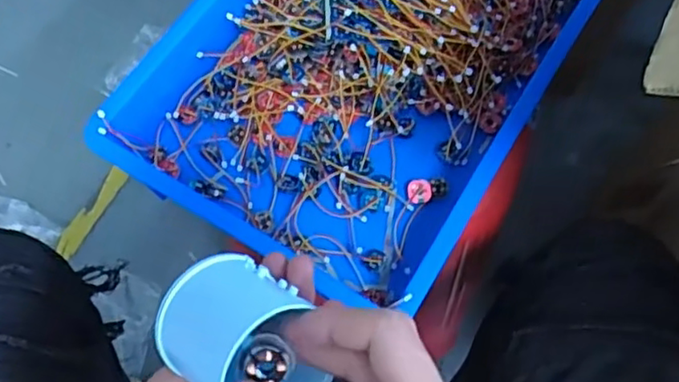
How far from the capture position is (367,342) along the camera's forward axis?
0.703 feet

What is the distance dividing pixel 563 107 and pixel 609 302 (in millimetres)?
734

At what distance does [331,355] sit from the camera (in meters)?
0.227

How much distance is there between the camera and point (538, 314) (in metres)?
0.441

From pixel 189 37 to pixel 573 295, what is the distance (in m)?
0.366

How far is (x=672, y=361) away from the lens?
0.417m

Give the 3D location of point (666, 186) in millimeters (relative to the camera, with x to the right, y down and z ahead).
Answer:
(315, -4, 607)

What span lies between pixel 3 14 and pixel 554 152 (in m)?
0.998

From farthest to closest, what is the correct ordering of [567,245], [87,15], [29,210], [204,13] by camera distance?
[87,15] > [29,210] > [204,13] > [567,245]

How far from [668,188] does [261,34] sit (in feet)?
1.349

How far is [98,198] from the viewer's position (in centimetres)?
102.8

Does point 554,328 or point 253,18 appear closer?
point 554,328

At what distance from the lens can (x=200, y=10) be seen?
0.530 m

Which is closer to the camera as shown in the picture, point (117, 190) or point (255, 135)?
point (255, 135)

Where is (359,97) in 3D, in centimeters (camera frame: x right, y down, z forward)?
(1.8, -8.4, 56.5)

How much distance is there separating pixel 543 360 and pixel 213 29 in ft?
1.244

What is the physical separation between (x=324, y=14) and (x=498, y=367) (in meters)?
0.318

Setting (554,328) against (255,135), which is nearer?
(554,328)

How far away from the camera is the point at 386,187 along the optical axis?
54.3 centimetres

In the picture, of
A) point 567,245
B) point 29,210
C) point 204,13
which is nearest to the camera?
point 567,245

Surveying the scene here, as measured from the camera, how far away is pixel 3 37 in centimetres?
112.2

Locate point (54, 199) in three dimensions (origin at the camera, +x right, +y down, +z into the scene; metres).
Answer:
(-0.462, 0.014, 1.023)

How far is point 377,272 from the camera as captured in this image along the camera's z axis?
1.703 ft
